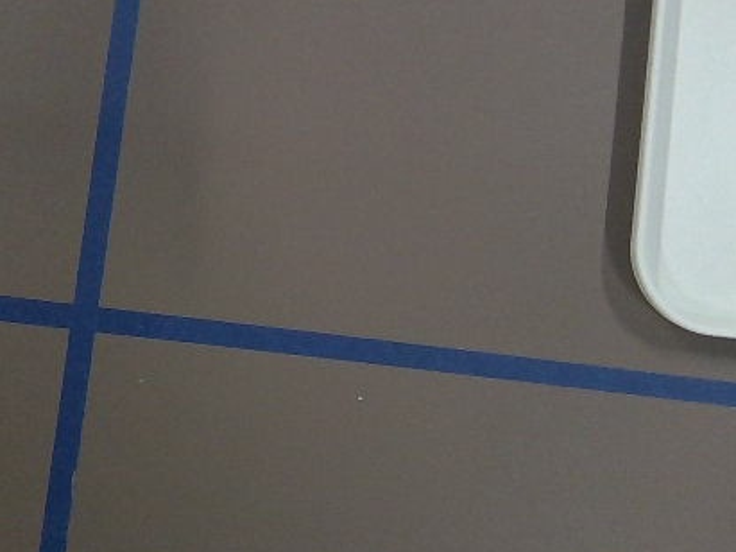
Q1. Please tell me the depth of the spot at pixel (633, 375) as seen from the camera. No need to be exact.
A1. Approx. 34 cm.

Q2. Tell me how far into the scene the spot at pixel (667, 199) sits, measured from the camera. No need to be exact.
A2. Approx. 35 cm.

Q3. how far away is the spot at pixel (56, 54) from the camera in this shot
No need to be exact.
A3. Approx. 33 cm.

